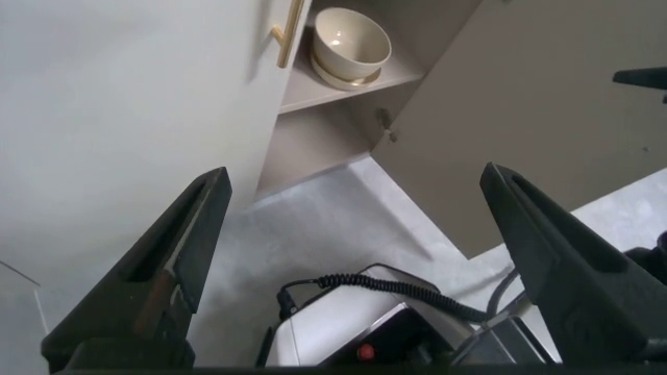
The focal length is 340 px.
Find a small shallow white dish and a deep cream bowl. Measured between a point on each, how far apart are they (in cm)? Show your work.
Small shallow white dish: pixel (360, 83), depth ≈ 64.1 cm
Deep cream bowl: pixel (350, 41), depth ≈ 67.0 cm
Gap across the image ≈ 9.6 cm
Depth gap = 67.0 - 64.1 = 2.9 cm
Straight-line distance = sqrt(gap across the image^2 + depth gap^2) = sqrt(9.6^2 + 2.9^2) = 10.0 cm
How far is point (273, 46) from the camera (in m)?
0.399
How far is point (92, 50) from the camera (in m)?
0.288
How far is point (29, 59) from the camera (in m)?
0.268
